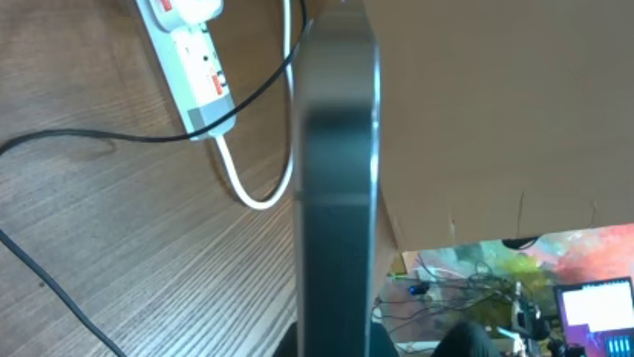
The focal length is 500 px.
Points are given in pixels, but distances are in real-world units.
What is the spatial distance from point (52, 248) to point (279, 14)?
0.439 m

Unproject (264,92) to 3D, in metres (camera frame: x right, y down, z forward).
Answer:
(-0.063, -0.104, 0.601)

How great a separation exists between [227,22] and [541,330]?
1998mm

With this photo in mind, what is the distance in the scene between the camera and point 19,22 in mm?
342

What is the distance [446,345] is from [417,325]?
95.8 cm

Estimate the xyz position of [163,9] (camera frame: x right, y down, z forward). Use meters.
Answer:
(-0.127, -0.140, 0.415)

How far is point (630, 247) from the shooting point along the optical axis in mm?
2307

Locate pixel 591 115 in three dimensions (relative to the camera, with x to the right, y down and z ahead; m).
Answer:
(0.399, -0.091, 0.697)

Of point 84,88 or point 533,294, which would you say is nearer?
point 84,88

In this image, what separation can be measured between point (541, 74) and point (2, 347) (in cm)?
69.7

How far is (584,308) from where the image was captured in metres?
2.294

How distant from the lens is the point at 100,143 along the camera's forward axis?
1.263 ft

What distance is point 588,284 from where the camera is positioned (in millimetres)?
2294

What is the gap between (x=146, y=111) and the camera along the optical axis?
430 millimetres

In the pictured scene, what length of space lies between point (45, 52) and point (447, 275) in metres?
2.556

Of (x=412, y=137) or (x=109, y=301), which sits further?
(x=412, y=137)

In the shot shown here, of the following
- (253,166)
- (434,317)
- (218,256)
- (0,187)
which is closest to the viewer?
(0,187)

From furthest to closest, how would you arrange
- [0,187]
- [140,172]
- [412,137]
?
[412,137] > [140,172] > [0,187]

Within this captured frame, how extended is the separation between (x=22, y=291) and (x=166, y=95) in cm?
20.5

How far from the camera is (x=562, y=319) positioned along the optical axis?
233.1 cm

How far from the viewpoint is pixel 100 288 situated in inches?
14.44

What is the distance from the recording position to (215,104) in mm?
473

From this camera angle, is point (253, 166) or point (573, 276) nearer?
point (253, 166)
